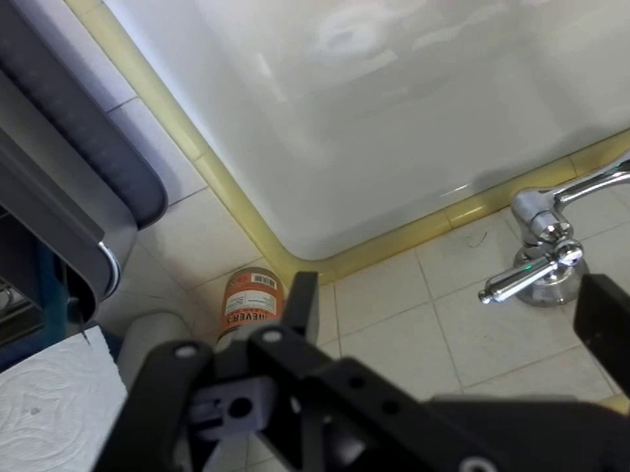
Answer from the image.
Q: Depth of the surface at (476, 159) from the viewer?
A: Somewhere near 21.7 inches.
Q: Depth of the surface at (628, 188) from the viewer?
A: Somewhere near 18.8 inches.
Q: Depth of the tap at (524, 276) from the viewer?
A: Somewhere near 13.6 inches.
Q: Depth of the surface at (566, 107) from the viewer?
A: Somewhere near 20.5 inches.
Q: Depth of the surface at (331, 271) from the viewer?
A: Somewhere near 23.5 inches.
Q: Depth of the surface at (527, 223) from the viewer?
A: Somewhere near 15.0 inches.
